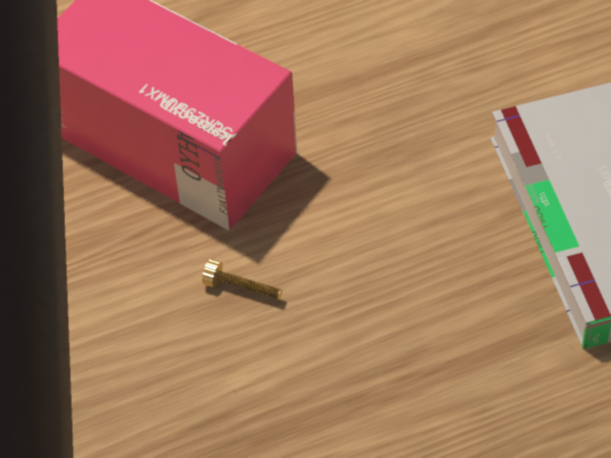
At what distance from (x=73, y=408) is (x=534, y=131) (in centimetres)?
29.4

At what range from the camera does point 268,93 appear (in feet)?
3.345

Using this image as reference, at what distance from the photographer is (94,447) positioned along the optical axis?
3.212 ft

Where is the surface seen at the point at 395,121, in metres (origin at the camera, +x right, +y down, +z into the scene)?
(0.052, -0.061, 1.097)

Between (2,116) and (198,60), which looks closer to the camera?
(2,116)

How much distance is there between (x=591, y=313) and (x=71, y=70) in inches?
12.06

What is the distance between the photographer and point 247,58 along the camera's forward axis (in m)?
1.034

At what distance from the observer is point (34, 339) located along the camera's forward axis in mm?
664

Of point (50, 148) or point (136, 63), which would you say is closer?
point (50, 148)

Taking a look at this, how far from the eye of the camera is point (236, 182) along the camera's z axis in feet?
3.389

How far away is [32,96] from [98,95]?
1.448ft

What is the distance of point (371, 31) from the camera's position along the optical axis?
1.137m

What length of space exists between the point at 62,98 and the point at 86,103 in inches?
0.78

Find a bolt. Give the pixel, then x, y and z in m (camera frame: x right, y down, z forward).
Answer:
(219,275), at (-0.046, 0.025, 1.027)

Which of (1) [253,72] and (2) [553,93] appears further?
(2) [553,93]

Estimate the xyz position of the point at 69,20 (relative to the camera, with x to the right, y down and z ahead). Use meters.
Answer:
(-0.130, -0.115, 1.055)

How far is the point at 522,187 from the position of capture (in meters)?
1.051

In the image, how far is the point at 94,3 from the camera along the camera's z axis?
106.2 centimetres
